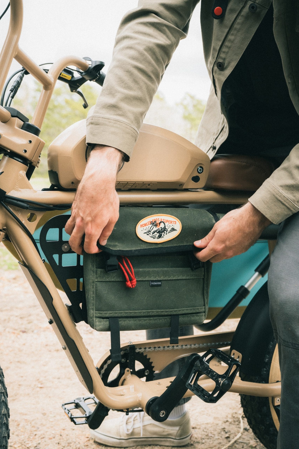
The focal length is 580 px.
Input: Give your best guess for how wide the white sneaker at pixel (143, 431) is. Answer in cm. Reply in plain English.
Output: In reality, the white sneaker at pixel (143, 431) is 9.6 cm wide.
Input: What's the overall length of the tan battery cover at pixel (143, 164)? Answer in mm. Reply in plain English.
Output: Physically, the tan battery cover at pixel (143, 164) is about 386 mm in length.
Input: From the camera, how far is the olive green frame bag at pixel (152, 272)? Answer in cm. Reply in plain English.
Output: The camera sees the olive green frame bag at pixel (152, 272) at a depth of 140.1 cm.
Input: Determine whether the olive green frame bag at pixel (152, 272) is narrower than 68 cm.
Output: yes
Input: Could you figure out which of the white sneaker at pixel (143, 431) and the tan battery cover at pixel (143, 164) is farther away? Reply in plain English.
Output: Of the pair the white sneaker at pixel (143, 431) and the tan battery cover at pixel (143, 164), the one farther out is the white sneaker.
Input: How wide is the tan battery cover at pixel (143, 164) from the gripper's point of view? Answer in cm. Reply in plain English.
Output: For the tan battery cover at pixel (143, 164), the width is 15.7 cm.
